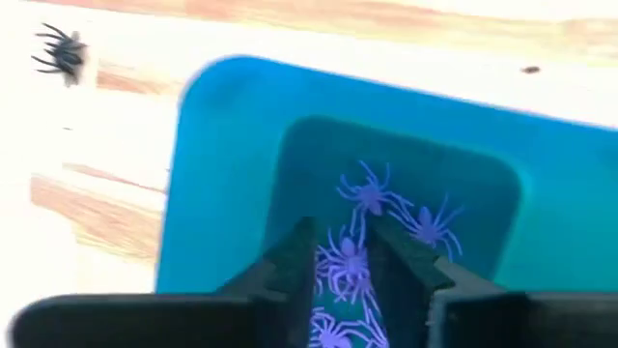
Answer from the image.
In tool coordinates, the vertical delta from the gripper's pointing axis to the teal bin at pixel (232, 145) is 1.4 centimetres up.
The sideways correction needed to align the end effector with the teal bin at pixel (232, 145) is 5.2 centimetres left.
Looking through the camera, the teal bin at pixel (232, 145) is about 15.6 centimetres away.
